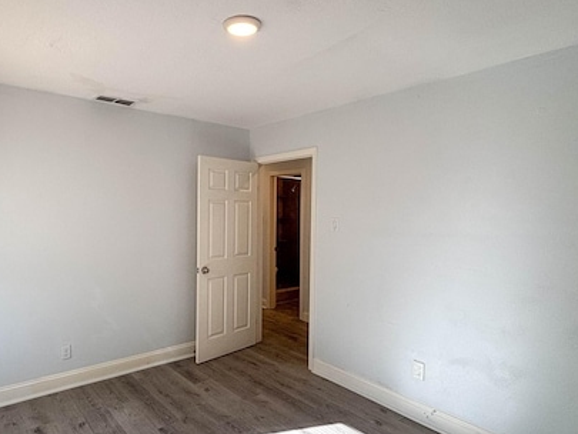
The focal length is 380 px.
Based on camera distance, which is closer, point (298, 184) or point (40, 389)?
point (40, 389)

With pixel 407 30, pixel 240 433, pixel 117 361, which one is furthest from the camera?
pixel 117 361

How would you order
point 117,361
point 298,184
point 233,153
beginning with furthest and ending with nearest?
point 298,184 > point 233,153 > point 117,361

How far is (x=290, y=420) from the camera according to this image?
2733 millimetres

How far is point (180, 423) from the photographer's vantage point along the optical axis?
254 centimetres

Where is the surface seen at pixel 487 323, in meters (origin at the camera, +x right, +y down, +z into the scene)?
(1.22, 0.68, 2.62)

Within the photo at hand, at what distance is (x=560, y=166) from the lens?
93.2 inches

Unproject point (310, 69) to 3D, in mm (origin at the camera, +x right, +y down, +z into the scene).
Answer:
(111, -952, 2503)

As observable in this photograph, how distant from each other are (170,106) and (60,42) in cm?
134

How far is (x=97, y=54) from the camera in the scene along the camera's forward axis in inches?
83.4

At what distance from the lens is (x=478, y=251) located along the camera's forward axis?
2.66 meters

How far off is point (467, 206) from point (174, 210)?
2.47m

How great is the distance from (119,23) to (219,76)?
2.81 feet

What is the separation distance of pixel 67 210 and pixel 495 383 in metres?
3.28

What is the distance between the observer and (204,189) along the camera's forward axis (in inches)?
142

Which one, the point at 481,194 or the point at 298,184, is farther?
the point at 298,184

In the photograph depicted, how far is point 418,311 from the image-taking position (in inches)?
115

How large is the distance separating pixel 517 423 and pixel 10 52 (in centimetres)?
373

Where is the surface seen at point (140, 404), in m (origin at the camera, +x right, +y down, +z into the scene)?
(-1.15, 1.44, 2.73)

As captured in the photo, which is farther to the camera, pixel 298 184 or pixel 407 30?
pixel 298 184

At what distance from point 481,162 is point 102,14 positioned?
238cm

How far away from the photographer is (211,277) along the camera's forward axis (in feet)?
12.1

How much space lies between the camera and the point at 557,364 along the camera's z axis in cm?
237
